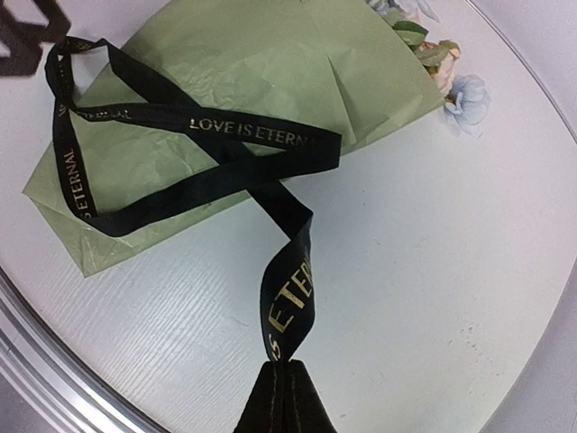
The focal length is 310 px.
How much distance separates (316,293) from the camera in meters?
0.288

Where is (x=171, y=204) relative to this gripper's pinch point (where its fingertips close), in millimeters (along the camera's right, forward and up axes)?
(-89, 141, 61)

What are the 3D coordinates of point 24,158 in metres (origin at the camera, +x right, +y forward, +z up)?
(-0.278, 0.252, 0.063)

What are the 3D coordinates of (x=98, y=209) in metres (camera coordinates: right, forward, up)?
(-0.154, 0.231, 0.006)

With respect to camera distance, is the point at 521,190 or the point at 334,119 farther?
the point at 521,190

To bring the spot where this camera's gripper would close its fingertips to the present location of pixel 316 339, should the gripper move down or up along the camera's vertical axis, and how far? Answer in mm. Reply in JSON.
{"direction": "down", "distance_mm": 68}

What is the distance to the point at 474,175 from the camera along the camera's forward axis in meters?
0.325

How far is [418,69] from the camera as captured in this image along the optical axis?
248 mm

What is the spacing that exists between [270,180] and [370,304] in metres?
0.159

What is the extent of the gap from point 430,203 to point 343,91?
0.155 metres

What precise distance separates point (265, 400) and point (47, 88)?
1.223 ft

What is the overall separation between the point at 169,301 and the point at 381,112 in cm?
26.6

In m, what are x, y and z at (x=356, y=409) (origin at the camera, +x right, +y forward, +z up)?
(0.081, 0.286, -0.209)

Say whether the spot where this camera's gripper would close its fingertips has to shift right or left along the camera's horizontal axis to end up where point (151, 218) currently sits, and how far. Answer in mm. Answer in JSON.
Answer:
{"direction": "left", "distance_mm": 107}

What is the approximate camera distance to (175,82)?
0.753 feet

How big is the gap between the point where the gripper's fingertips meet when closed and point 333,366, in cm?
22.2

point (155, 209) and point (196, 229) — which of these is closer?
point (155, 209)

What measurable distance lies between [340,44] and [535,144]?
353 millimetres

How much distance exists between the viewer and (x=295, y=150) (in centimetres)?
25.0

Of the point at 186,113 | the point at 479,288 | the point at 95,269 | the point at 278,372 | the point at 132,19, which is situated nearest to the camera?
the point at 278,372

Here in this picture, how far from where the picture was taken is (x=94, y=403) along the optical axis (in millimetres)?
236

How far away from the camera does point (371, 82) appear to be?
25.3 centimetres

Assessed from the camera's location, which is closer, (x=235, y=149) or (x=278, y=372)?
(x=278, y=372)

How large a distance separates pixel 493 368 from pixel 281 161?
0.382m

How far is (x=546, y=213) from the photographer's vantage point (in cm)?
34.4

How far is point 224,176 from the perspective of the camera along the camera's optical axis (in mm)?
240

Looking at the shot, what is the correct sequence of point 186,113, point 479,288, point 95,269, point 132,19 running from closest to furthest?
point 186,113
point 95,269
point 132,19
point 479,288
